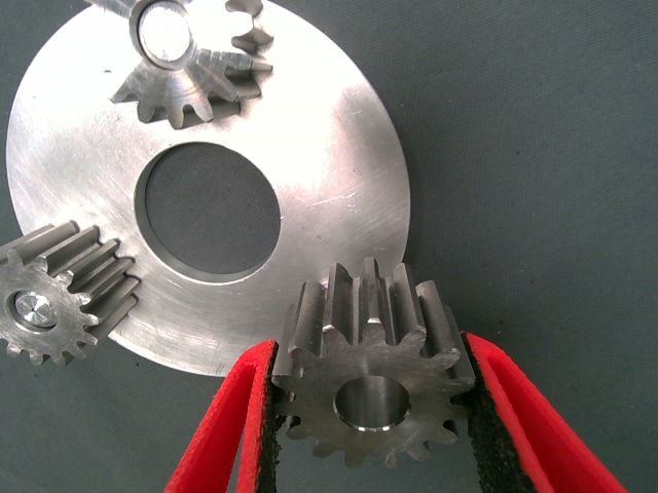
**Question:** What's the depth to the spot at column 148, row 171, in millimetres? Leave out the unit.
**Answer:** 133

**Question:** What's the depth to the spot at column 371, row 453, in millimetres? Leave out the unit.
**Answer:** 88

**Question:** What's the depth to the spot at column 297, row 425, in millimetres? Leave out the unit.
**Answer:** 86

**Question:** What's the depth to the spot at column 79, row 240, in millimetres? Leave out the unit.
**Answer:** 125

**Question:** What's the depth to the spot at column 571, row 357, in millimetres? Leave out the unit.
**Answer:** 158

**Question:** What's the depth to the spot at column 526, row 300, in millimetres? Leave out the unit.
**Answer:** 149

